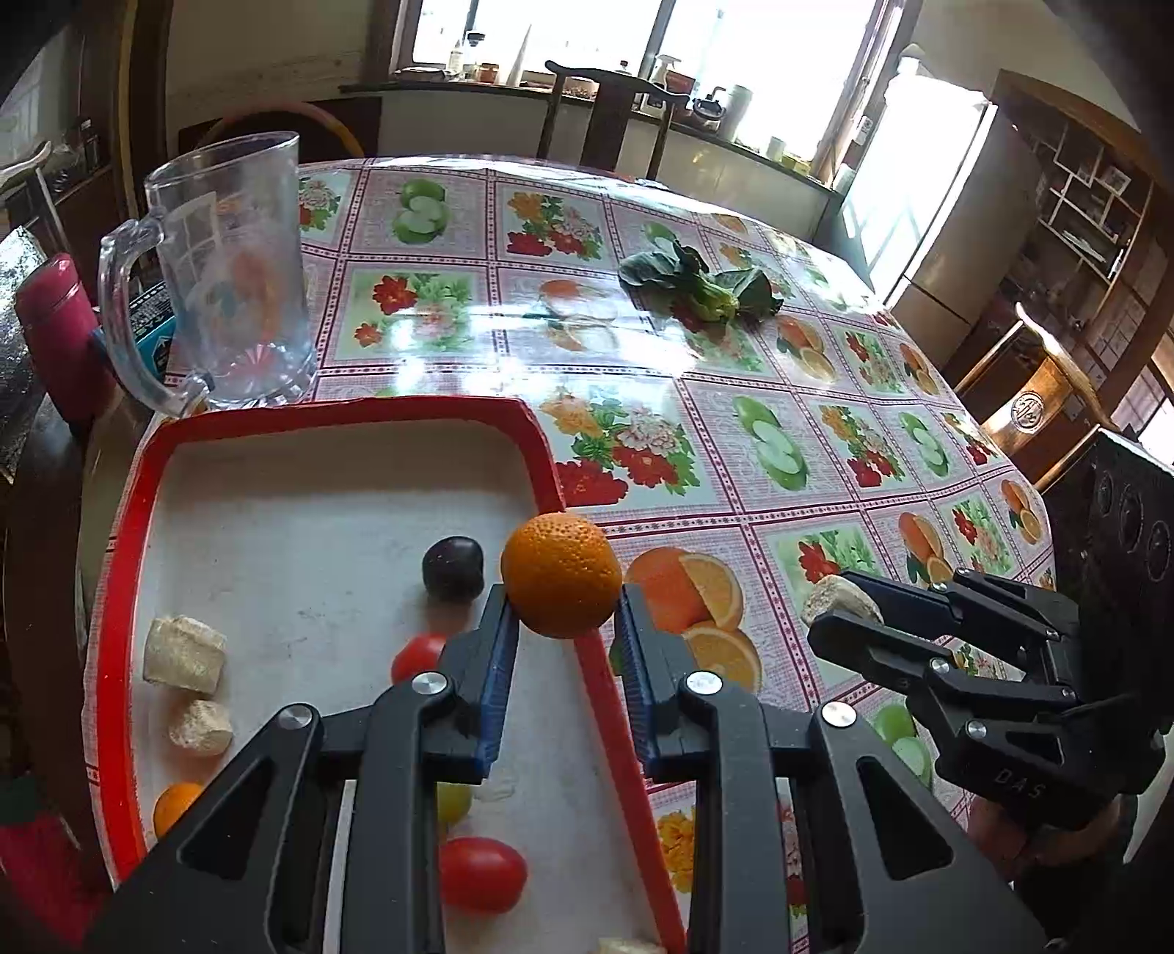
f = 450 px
Let's figure out how wide the small orange at pixel (x=560, y=568) is. (in millimetres)
Answer: 28 mm.
